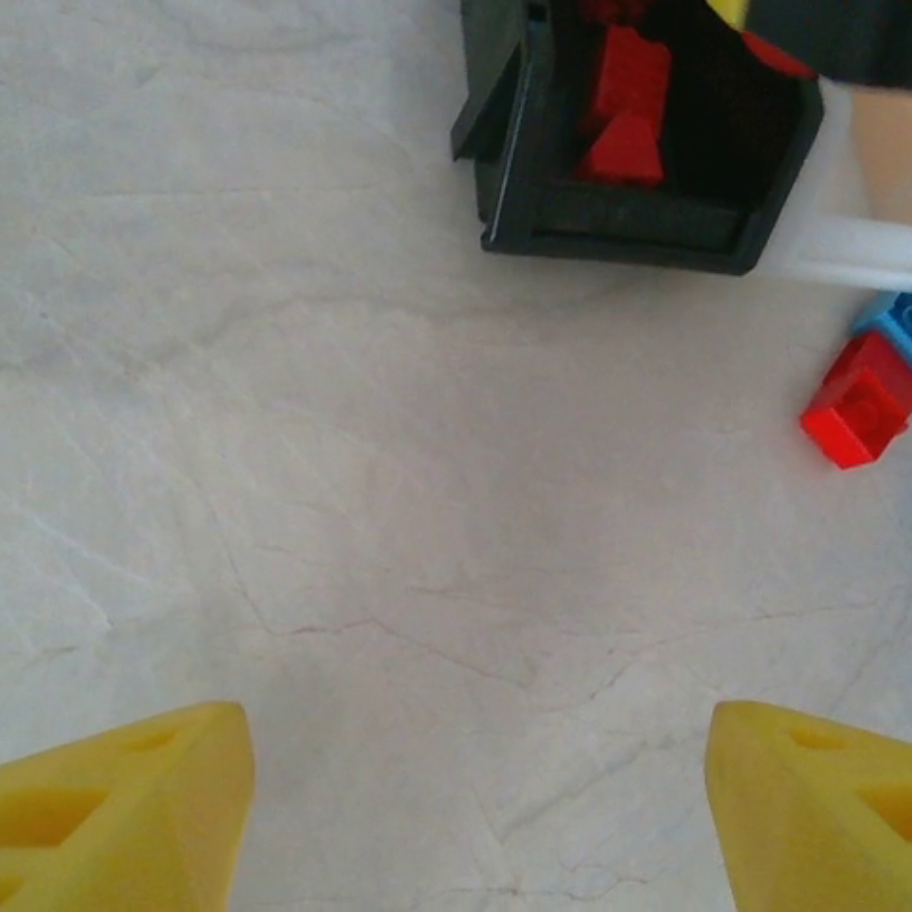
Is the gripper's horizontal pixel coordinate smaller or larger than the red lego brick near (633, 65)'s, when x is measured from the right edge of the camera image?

larger

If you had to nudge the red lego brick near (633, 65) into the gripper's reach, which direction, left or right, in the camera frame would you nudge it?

left

